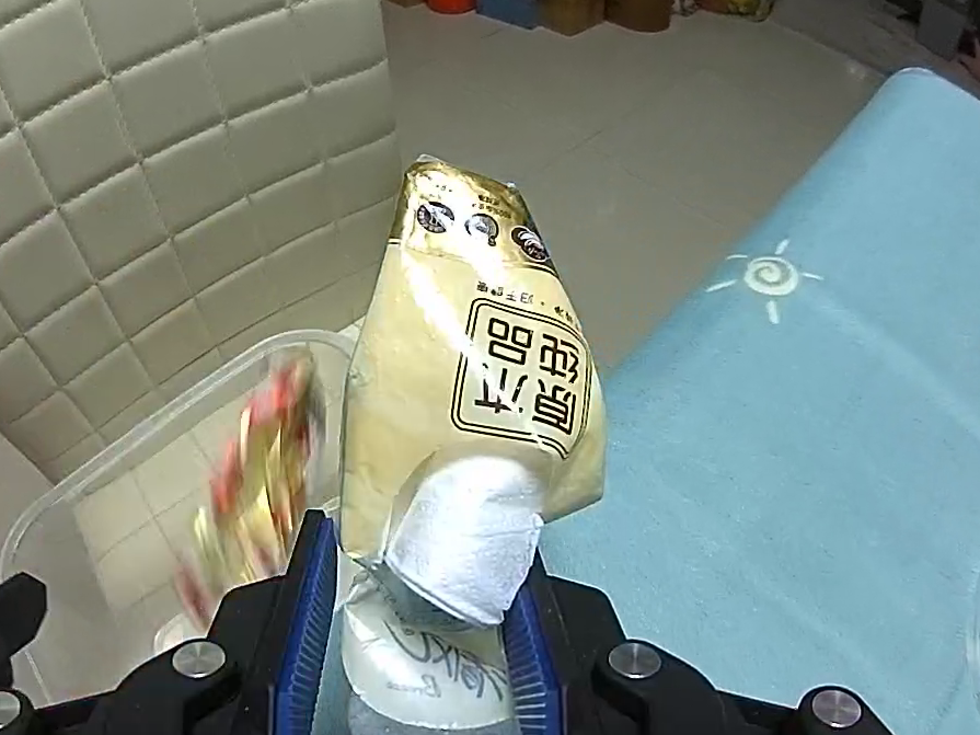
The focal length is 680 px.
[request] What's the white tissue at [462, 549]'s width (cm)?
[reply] Side to side, the width of the white tissue at [462, 549] is about 2.1 cm.
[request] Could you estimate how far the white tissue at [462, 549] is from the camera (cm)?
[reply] From the viewpoint of this photo, the white tissue at [462, 549] is 9.8 cm away.
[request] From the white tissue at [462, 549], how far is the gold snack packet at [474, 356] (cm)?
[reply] The actual distance between the white tissue at [462, 549] and the gold snack packet at [474, 356] is close to 2.9 cm.
